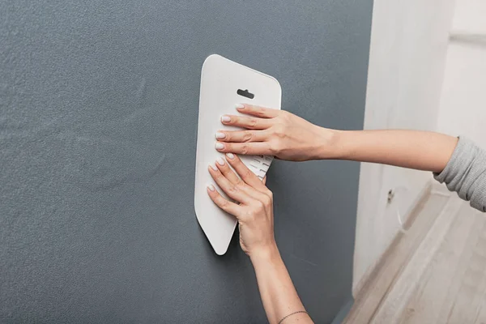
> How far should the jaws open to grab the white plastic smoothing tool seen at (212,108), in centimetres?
11.4 centimetres.
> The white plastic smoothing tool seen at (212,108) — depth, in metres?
0.957 metres.
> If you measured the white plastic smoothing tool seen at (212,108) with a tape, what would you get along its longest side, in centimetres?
27.5 centimetres.
